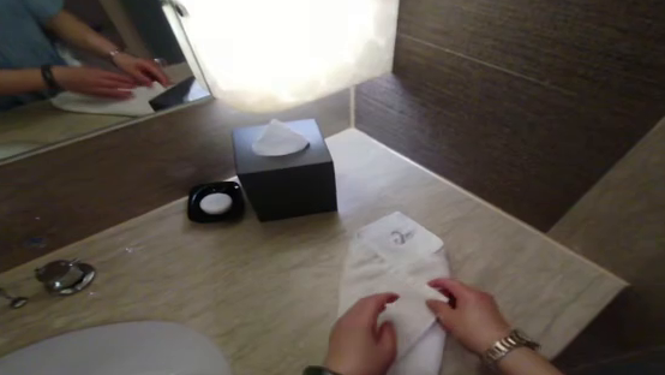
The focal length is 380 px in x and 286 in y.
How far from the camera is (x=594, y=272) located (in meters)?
0.528

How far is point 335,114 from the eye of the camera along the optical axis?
777 mm

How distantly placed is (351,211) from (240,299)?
25.1 cm

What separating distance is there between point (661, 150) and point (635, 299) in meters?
0.326

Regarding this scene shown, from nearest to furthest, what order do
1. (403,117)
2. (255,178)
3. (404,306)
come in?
(404,306), (255,178), (403,117)

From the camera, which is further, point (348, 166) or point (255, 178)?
point (348, 166)

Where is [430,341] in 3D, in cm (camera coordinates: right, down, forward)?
(11.8, 24.5, 44.0)

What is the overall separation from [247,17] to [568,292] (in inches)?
24.62

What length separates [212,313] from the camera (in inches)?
19.40

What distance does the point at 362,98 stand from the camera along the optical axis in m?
0.723

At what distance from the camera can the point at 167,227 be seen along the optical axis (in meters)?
0.621

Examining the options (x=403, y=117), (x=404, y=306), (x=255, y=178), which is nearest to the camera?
(x=404, y=306)

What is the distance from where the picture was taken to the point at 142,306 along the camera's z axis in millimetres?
528

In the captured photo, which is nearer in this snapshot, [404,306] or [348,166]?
[404,306]

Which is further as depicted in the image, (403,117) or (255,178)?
(403,117)

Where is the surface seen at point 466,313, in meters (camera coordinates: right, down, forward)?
(0.149, 0.186, 0.406)

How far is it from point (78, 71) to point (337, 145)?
1.867 feet

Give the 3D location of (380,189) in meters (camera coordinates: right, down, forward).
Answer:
(0.087, 0.005, 0.679)

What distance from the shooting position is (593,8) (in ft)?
1.139

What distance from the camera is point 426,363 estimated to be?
42.3 centimetres

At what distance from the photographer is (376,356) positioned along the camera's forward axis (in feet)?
1.124

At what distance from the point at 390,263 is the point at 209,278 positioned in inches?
10.23

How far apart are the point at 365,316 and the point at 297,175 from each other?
0.898 feet
